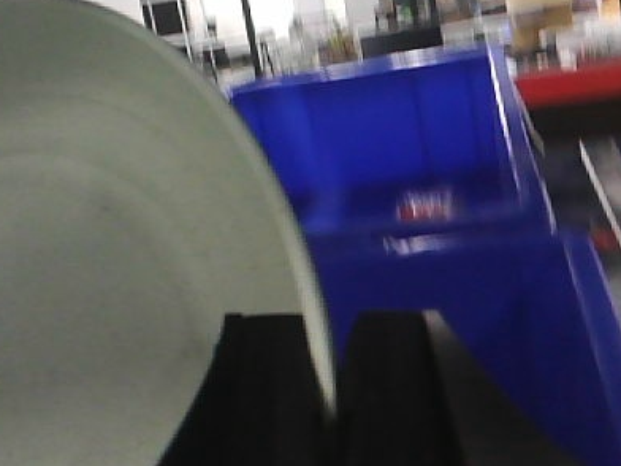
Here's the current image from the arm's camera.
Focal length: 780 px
[request] From this vantage point, how far off is the point at column 407, row 121, in centimetres?
[reply] 97.0
[request] Find the green plate. Give the pixel, then the depth in centimetres.
[reply] column 30, row 278, 17.4 cm
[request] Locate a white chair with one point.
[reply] no white chair in this image
[request] What's the camera depth reading for the blue bin at column 426, row 195, in centimetres?
[reply] 91.9
